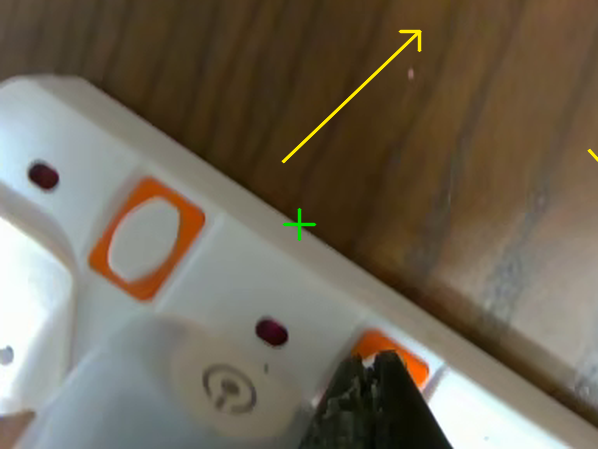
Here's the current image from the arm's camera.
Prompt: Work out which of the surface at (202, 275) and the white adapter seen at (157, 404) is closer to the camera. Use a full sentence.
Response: Comparing the surface at (202, 275) with the white adapter seen at (157, 404), the nearer to the camera is the white adapter seen at (157, 404).

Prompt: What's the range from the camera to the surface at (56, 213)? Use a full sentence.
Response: From where the picture was taken, the surface at (56, 213) is about 10.8 centimetres away.

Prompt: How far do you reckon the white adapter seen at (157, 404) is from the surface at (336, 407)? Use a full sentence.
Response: The surface at (336, 407) lies at a distance from the white adapter seen at (157, 404) of about 2.8 centimetres.

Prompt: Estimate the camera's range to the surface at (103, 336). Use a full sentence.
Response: The z-distance from the camera to the surface at (103, 336) is 11.1 centimetres.

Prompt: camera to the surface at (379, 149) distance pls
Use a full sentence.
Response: As far as I can tell, the surface at (379, 149) is 11.5 centimetres from the camera.

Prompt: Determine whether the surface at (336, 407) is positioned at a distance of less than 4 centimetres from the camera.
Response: no

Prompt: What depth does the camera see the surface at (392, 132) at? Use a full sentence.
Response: Looking through the camera, the surface at (392, 132) is about 11.3 centimetres away.

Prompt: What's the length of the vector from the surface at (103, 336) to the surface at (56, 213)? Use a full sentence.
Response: From the surface at (103, 336) to the surface at (56, 213) it is 2.7 centimetres.

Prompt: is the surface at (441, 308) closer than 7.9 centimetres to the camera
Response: no

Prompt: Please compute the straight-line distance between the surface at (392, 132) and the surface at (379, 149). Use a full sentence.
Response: distance from the surface at (392, 132) to the surface at (379, 149) is roughly 0.5 centimetres

